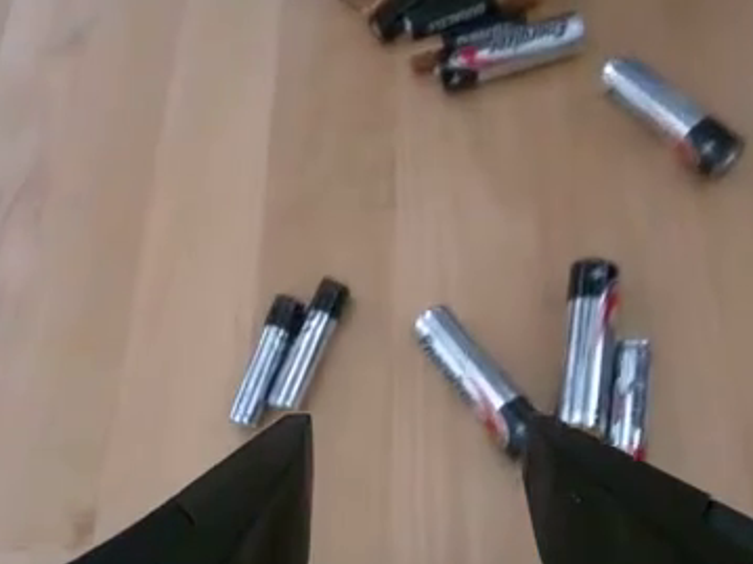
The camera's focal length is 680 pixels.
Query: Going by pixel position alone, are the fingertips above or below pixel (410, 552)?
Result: above
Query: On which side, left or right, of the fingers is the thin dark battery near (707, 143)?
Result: right
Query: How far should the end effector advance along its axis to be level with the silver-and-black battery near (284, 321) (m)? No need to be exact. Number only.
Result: 0.10
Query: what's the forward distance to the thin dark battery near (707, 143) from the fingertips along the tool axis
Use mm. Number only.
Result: 108
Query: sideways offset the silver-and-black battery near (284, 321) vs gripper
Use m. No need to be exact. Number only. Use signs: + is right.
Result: -0.04
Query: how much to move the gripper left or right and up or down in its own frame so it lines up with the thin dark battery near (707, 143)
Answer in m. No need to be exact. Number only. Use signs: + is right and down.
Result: 0.09, -0.04
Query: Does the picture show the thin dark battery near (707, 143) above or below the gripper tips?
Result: above
